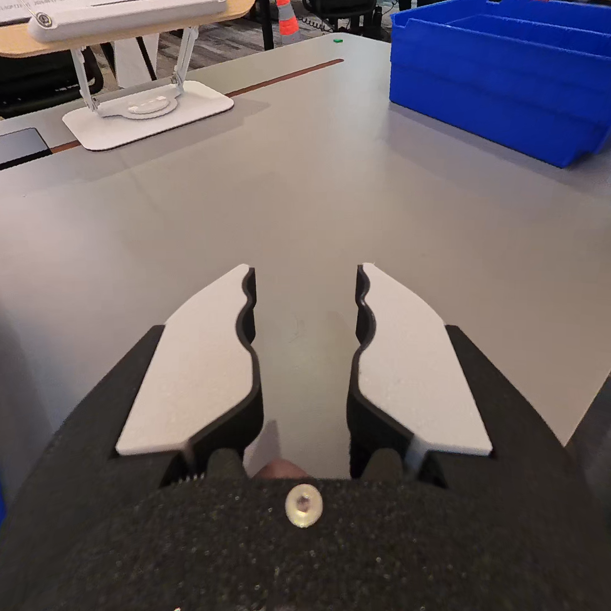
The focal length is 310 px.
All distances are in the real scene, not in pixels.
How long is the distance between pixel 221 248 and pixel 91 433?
231 mm

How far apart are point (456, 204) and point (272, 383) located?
0.252 metres

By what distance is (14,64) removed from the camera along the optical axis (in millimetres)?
1226

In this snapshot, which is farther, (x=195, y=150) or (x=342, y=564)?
(x=195, y=150)

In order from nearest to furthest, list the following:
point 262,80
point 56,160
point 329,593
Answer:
point 329,593 < point 56,160 < point 262,80

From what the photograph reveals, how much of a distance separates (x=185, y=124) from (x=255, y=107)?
11.2 cm

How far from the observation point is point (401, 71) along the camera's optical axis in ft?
1.360

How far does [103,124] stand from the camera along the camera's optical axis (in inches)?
17.37

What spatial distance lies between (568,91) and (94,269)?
474 millimetres

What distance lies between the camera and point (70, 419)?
0.225 feet

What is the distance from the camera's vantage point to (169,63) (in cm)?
292.9

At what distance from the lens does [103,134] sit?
1.378ft

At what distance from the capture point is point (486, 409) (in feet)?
0.226

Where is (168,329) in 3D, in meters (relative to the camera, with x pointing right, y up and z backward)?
(-0.040, -0.007, -0.091)

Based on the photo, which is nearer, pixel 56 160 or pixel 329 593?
pixel 329 593

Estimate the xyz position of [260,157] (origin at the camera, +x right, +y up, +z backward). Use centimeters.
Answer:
(-5.6, 18.5, -37.6)

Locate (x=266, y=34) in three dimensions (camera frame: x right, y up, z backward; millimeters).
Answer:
(-315, 2218, -2409)

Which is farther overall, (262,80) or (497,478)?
(262,80)

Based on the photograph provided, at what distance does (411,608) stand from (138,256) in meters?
0.299

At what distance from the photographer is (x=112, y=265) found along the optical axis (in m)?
0.273

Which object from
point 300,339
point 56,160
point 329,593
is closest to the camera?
point 329,593

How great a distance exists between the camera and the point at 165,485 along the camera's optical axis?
0.058m

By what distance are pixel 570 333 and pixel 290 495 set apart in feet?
0.808
